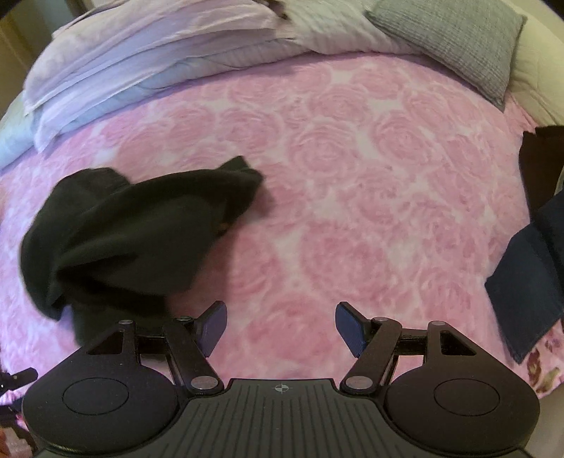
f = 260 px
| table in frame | no |
